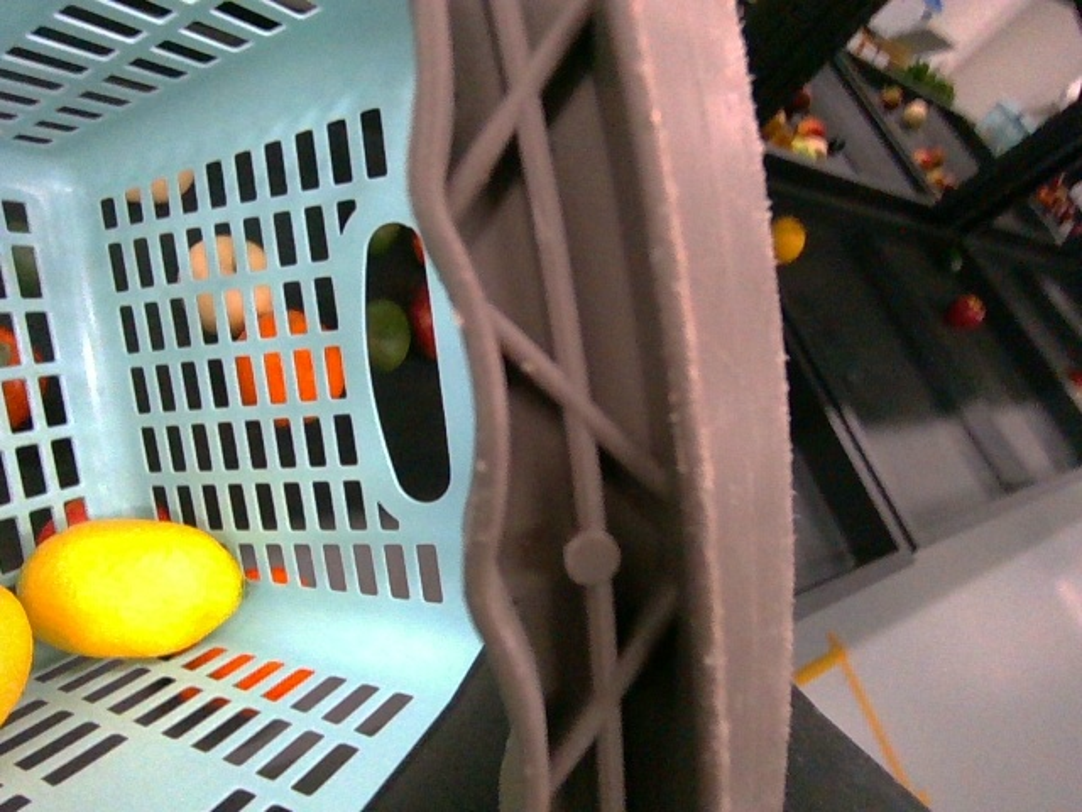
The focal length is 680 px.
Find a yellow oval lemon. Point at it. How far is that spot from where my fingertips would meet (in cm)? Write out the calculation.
Where the fingertips would meet: pixel (599, 556), depth ≈ 10.2 cm
Yellow oval lemon: pixel (129, 587), depth ≈ 26.1 cm
Forward = object depth − fingertip depth = 26.1 − 10.2 = 15.9 cm
Right of the fingertips ≈ -16.9 cm
Down from the fingertips ≈ 4.6 cm
Straight-line distance = √(forward² + right² + down²) = √(15.9² + (-16.9)² + 4.6²) = 23.7 cm
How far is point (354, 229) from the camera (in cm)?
24.9
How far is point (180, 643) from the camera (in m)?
0.27
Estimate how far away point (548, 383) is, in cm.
6.6
